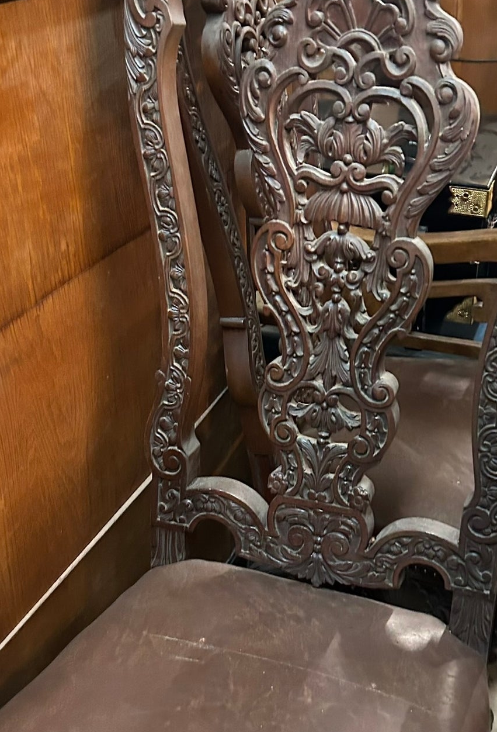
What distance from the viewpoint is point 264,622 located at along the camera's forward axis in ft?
3.04

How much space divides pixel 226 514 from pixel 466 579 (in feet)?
0.89

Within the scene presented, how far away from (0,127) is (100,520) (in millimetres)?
508

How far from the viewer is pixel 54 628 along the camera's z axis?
3.41 feet

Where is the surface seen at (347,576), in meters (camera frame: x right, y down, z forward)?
(0.11, 0.23, 0.97)

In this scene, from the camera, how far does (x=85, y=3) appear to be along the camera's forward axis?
0.89 meters

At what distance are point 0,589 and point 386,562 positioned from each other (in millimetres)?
413

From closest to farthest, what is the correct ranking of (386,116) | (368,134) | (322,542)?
(368,134) < (322,542) < (386,116)

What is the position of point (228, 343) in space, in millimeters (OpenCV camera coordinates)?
(-26, -28, 1115)

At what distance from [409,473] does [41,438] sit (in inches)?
19.2

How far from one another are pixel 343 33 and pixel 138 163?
25 cm

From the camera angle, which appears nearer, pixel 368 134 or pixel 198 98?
pixel 368 134

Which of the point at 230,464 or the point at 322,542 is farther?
the point at 230,464

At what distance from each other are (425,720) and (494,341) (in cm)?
37

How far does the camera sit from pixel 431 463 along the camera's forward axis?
117 cm

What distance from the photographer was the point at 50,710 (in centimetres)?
83

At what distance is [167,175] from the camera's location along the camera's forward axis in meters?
0.89

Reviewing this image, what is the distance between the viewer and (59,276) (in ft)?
3.03

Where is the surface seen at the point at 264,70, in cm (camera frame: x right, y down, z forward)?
(2, -28, 84)

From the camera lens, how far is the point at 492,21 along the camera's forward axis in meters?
1.84

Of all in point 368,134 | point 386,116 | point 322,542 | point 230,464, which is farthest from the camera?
point 386,116

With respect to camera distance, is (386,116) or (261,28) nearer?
(261,28)

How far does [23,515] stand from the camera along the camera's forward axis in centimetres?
95
